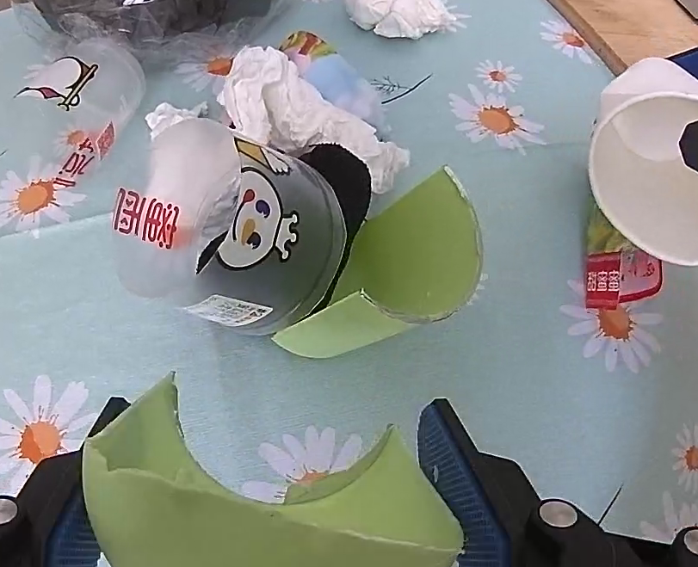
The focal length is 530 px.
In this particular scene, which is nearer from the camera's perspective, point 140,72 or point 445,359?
point 445,359

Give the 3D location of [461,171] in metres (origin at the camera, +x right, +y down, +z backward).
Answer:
(0.070, -0.067, -0.314)

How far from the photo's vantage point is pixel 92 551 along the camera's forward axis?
7.8 centimetres

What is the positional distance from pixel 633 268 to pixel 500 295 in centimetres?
8.7

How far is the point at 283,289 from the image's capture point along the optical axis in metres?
0.189

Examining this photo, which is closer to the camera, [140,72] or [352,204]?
[352,204]

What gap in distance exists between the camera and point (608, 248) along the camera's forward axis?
273 millimetres

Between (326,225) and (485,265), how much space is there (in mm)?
116

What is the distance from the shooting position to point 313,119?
0.871 feet

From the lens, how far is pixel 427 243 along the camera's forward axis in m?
0.213

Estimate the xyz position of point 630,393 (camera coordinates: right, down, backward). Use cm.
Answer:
(15.2, 5.8, -25.0)

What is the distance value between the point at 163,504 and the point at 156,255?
0.108 metres

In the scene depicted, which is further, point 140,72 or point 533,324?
point 140,72

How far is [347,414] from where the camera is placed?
0.773ft

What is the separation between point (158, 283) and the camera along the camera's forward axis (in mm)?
166

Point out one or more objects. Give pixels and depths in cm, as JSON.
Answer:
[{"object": "red wrapper", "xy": [616, 277], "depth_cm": 27.3}]

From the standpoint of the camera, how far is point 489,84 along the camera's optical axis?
0.361 m

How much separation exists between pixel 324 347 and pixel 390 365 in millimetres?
40
